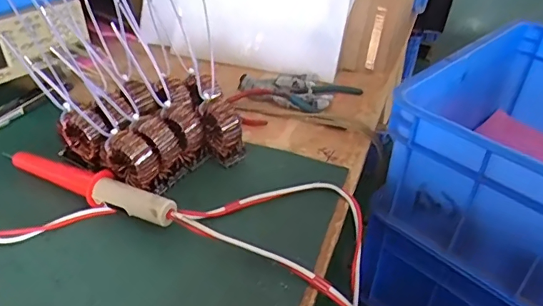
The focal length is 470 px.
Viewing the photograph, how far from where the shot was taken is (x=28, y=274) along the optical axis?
47.4 centimetres

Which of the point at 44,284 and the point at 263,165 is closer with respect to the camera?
the point at 44,284

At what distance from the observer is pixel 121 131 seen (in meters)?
0.554

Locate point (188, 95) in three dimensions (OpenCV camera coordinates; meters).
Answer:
(-0.110, -0.077, 0.631)

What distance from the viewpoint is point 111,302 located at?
449 millimetres

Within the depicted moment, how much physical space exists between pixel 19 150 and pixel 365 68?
1.708 ft

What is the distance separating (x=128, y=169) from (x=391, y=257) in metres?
0.400

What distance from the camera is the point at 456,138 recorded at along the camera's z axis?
520mm

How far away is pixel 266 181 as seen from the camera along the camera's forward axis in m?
0.612

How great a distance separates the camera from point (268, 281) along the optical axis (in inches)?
19.08

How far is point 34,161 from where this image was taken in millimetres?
583

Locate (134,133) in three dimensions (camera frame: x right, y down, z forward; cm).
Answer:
(-15.8, -2.3, 54.8)

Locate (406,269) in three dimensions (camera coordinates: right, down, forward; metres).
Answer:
(0.195, 0.168, 0.683)

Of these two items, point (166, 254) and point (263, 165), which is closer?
point (166, 254)

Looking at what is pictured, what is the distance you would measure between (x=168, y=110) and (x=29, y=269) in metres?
0.233

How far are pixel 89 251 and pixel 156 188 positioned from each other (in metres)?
0.107

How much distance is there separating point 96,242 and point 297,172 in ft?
0.842

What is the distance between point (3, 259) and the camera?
19.20 inches

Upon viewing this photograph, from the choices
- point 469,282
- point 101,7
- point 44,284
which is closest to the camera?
point 44,284

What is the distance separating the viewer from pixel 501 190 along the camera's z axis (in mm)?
522

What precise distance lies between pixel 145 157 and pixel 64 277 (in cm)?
15.0

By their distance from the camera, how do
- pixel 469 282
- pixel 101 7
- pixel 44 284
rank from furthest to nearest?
pixel 101 7
pixel 469 282
pixel 44 284
